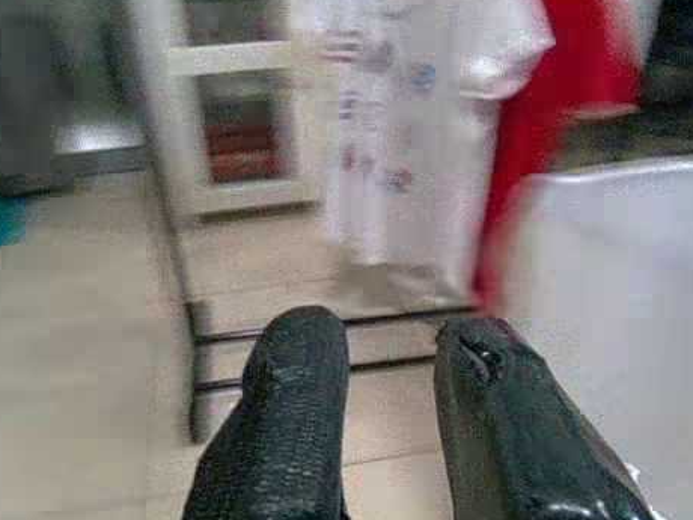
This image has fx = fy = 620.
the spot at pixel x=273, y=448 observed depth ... 6.2 cm
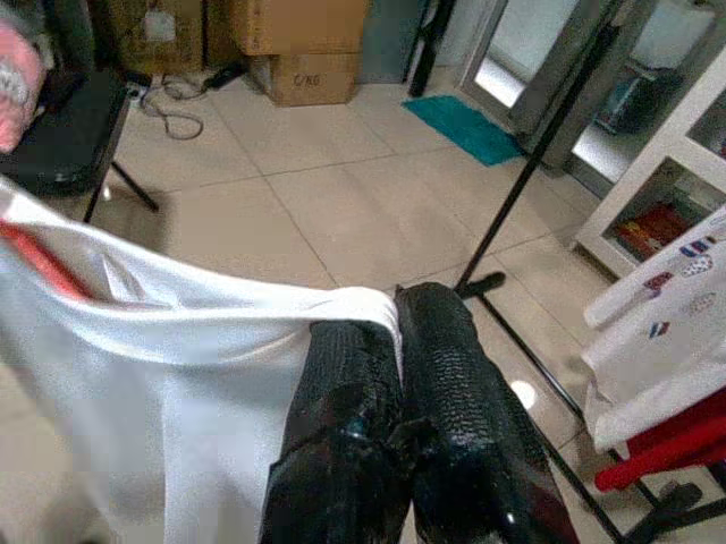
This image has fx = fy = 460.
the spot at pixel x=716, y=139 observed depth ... 113.4 cm
